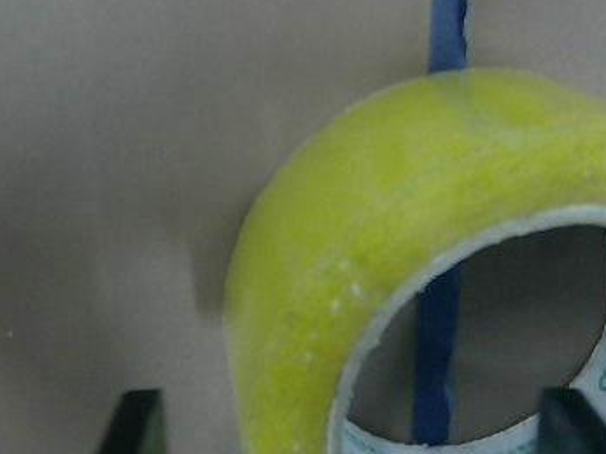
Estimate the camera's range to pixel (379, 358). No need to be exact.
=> Looks like 8 in.
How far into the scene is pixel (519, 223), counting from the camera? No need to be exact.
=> Roughly 5 in.
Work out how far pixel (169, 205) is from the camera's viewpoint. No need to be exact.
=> Somewhere near 7 in.
